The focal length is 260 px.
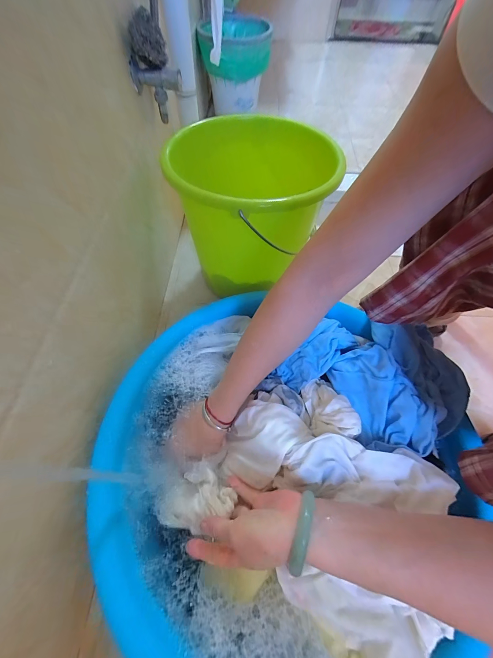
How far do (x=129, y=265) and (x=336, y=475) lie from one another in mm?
430

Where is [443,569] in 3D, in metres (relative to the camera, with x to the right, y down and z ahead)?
(0.144, 0.175, 0.190)

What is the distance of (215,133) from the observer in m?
0.501

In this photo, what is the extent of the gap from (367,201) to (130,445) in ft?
1.297

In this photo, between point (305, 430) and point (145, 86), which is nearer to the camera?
point (305, 430)

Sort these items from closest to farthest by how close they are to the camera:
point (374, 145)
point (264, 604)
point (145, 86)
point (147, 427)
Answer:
point (264, 604) < point (147, 427) < point (145, 86) < point (374, 145)

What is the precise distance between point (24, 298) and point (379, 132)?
1346 millimetres

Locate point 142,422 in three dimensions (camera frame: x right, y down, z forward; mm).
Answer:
(-148, 133, 372)

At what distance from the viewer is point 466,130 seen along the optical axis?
18.1 centimetres

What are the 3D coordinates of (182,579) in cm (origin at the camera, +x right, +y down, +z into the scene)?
(-7.2, 28.0, 29.2)

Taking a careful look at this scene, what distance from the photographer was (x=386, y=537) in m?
0.213

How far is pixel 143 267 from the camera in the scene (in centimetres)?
48.7

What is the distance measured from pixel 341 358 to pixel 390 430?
10.3 centimetres

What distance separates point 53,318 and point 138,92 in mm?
451

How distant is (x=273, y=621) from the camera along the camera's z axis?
10.71 inches

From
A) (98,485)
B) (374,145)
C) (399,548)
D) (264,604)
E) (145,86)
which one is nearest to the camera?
(399,548)

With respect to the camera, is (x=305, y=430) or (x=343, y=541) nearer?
(x=343, y=541)

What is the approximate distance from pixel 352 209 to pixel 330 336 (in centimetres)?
18.4

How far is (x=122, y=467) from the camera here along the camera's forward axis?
0.336 meters

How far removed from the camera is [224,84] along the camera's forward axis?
919 millimetres

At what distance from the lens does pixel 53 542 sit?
29.8 centimetres

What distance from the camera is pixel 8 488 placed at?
0.779ft

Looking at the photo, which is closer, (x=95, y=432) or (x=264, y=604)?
(x=264, y=604)
